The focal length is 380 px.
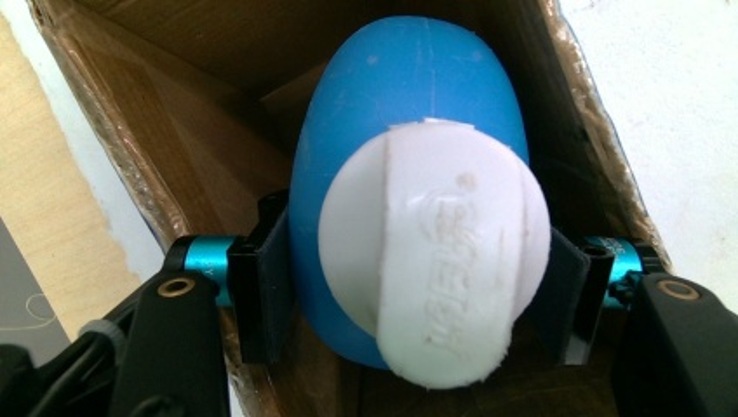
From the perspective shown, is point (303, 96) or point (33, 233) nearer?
point (303, 96)

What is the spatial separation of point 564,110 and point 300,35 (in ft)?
0.43

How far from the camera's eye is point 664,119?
0.780 ft

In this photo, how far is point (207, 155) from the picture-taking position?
12.9 centimetres

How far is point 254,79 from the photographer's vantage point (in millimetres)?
199

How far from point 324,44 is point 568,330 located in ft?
0.59

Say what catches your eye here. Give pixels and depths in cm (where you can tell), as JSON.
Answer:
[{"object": "cardboard box", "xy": [173, 112], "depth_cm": 11.5}, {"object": "blue bottle", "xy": [409, 105]}]

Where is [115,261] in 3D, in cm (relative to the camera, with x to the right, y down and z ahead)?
(-17.9, 3.7, 26.5)

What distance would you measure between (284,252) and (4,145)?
299 mm

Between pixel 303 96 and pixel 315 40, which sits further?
pixel 303 96

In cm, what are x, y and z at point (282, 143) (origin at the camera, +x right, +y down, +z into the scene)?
(-5.5, -4.2, 24.0)

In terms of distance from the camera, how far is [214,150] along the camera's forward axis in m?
0.14

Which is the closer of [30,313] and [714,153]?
[714,153]

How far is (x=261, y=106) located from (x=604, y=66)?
21.6 cm

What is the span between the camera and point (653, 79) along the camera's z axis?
0.774ft

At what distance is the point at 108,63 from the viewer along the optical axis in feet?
0.29

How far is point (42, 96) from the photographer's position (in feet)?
0.85

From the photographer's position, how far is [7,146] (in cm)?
26.5
